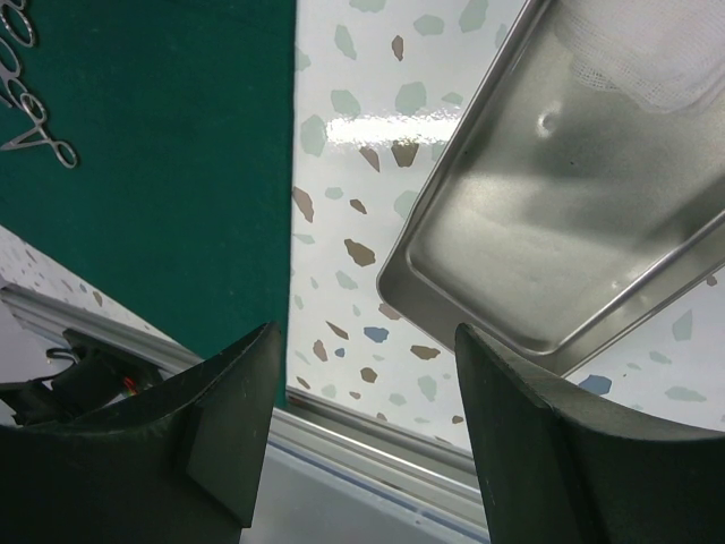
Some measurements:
Q: Right or left — which way should the gripper go to back away from the scissors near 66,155?
A: right
Q: Is the straight-line distance from the robot's fingertips to the tray near 568,214 at most 40 millimeters? Reply YES or NO.
A: NO
Q: depth check: moving the scissors to the tray near 568,214, does it go closer to the camera or farther from it?
A: closer
